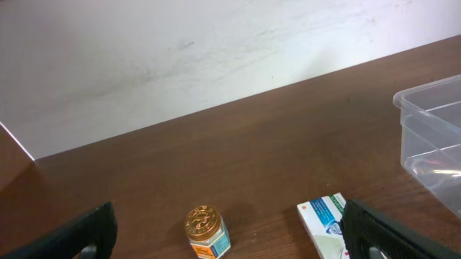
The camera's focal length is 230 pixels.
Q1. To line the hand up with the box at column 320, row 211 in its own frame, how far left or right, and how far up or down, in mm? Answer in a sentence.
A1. It's 95 mm to the right and 113 mm down in the gripper's frame.

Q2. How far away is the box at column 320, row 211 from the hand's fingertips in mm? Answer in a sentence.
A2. Measured from the fingertips, the box at column 320, row 211 is 186 mm away.

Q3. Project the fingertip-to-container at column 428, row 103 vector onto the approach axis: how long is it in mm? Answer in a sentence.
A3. Measured along the approach axis, the fingertips are short of the container at column 428, row 103 by 184 mm.

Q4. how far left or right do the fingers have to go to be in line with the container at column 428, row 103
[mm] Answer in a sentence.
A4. The TCP must translate sideways to align with the container at column 428, row 103, by 228 mm to the right.

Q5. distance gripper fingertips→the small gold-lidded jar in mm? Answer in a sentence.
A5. From the fingertips, the distance to the small gold-lidded jar comes to 157 mm.

